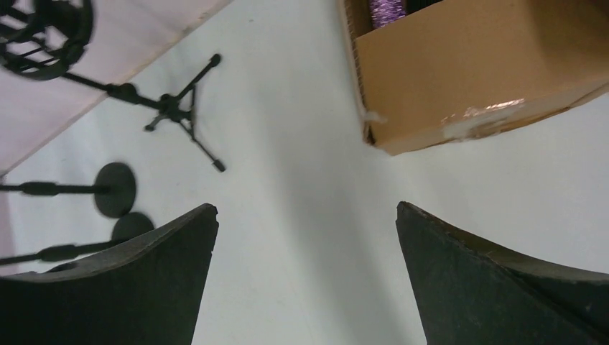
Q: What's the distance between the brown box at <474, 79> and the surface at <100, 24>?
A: 57.3 centimetres
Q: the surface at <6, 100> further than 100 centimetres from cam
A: No
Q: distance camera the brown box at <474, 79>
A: 25.3 centimetres
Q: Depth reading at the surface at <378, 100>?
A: 28.0 centimetres
